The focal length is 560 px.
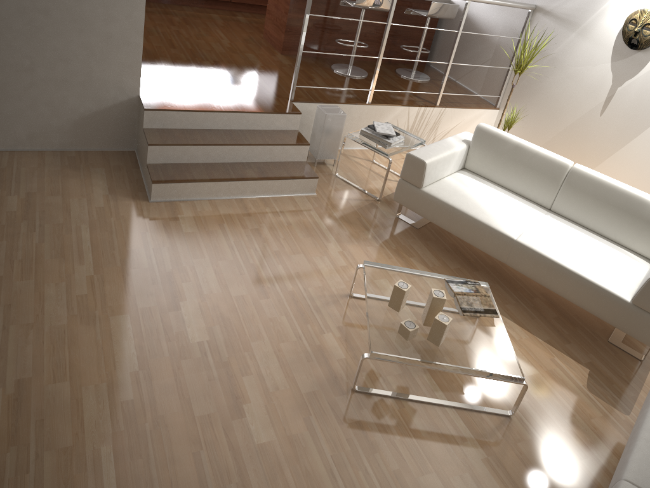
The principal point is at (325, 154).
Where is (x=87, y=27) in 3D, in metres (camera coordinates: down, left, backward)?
(-0.86, 1.59, -3.73)

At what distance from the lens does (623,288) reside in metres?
3.16

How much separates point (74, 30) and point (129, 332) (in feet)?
6.91

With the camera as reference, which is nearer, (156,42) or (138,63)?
(138,63)

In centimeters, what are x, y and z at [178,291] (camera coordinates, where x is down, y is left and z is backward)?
(73, 78, -297)

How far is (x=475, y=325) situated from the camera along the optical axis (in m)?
2.83

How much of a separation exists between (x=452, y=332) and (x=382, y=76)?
3.51 metres

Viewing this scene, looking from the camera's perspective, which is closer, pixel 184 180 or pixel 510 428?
pixel 510 428

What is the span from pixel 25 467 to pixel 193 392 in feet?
2.19

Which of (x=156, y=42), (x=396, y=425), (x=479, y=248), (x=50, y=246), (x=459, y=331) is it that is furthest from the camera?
(x=156, y=42)

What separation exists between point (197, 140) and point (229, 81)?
957mm

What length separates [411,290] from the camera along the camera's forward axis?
297 cm

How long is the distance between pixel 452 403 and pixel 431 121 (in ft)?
10.2

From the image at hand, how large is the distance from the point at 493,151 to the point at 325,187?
1289 mm

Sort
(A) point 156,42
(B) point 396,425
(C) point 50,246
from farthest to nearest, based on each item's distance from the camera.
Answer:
(A) point 156,42 > (C) point 50,246 > (B) point 396,425

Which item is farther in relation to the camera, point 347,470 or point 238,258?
point 238,258

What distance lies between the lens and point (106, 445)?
7.00ft

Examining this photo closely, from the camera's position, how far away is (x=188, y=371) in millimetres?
2520

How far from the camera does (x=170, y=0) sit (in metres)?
6.77

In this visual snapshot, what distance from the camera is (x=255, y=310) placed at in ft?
9.71

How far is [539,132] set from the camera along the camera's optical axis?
519cm

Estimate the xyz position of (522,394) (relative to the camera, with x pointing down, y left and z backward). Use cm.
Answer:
(112, -92, -260)

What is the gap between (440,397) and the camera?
268 cm
